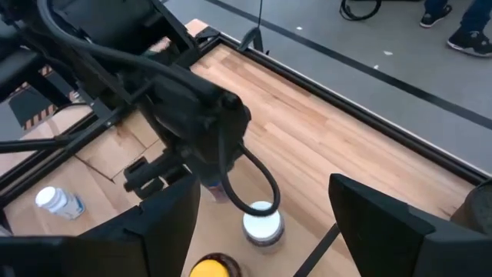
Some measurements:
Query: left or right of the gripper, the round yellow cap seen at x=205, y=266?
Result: left
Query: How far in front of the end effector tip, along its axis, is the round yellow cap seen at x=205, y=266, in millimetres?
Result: 128 mm
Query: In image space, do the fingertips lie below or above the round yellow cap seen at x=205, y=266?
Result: above
